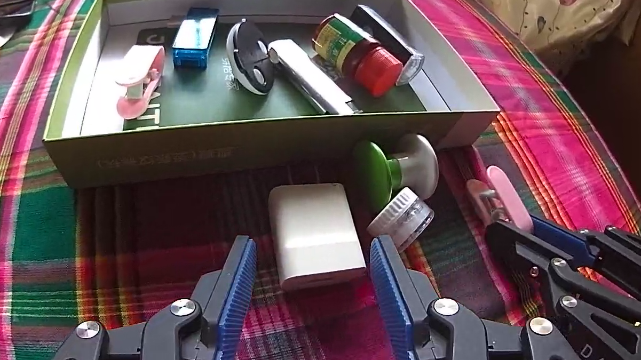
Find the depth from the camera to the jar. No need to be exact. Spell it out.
thirteen centimetres

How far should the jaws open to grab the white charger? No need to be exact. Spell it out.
three centimetres

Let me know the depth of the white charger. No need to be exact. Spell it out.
twelve centimetres

